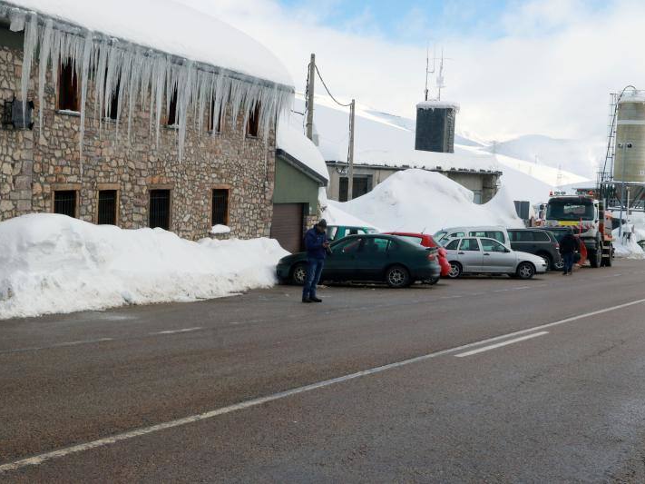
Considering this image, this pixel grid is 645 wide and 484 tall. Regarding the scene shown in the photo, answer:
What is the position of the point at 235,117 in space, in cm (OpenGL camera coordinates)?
(-263, 376, -2545)

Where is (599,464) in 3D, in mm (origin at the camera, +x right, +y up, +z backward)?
(1903, -1529, -5806)

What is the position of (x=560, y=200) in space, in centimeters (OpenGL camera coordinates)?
(1025, 180, -3642)

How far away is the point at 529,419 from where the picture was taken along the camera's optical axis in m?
7.04

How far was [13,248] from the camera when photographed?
1532 centimetres

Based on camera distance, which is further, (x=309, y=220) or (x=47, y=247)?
(x=309, y=220)

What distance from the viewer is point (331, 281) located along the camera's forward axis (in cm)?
2222

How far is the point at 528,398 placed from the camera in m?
7.90

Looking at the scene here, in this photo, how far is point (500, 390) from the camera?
325 inches

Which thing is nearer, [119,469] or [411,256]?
[119,469]

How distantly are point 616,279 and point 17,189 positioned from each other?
19.0m

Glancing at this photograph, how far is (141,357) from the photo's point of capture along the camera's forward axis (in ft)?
31.9

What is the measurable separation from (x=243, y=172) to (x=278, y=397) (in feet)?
63.5

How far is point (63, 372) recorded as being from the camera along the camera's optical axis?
28.4 ft

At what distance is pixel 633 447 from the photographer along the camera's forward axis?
6.27 metres

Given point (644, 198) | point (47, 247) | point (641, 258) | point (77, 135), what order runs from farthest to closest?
1. point (644, 198)
2. point (641, 258)
3. point (77, 135)
4. point (47, 247)

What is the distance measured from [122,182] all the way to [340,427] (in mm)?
16109

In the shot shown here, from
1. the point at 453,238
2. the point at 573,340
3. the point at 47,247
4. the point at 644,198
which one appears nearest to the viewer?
the point at 573,340

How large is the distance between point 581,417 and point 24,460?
4493 millimetres

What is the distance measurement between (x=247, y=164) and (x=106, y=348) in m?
16.7

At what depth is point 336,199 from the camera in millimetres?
54539

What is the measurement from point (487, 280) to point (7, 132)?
49.4ft

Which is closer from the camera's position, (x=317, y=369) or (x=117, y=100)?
(x=317, y=369)
